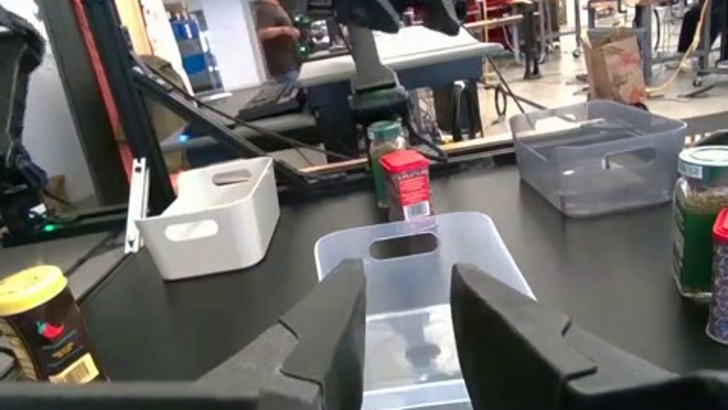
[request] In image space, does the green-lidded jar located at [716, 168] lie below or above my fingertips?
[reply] Above.
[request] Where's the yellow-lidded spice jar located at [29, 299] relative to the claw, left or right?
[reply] Left.
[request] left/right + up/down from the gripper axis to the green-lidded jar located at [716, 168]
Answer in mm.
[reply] 233 mm to the right; 46 mm down.
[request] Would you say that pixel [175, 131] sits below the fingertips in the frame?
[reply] No.
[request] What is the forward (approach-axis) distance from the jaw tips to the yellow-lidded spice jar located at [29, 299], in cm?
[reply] ~19.9 cm.
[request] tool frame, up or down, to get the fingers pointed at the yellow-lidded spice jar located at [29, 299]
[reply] Down.
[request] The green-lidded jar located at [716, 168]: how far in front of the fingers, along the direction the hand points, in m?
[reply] ~0.229 m.
